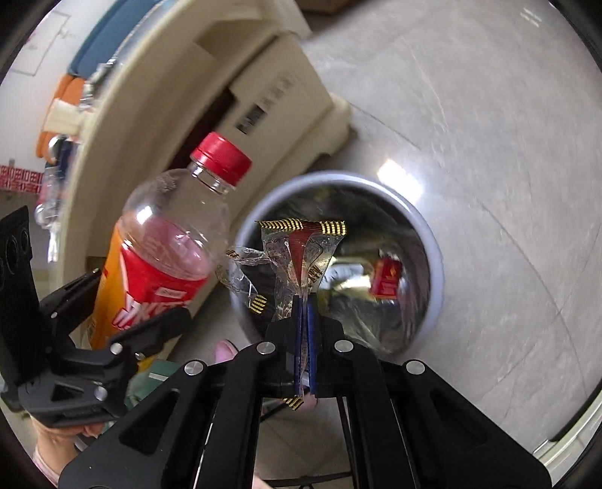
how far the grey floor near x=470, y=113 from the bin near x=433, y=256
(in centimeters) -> ~45.6 centimeters
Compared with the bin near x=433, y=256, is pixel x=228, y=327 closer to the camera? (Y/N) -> N
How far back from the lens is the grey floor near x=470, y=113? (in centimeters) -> ~36.6 centimeters
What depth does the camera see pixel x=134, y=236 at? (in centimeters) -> ~8.7 centimeters
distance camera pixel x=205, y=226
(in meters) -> ~0.103 meters
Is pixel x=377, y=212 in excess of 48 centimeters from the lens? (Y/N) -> N
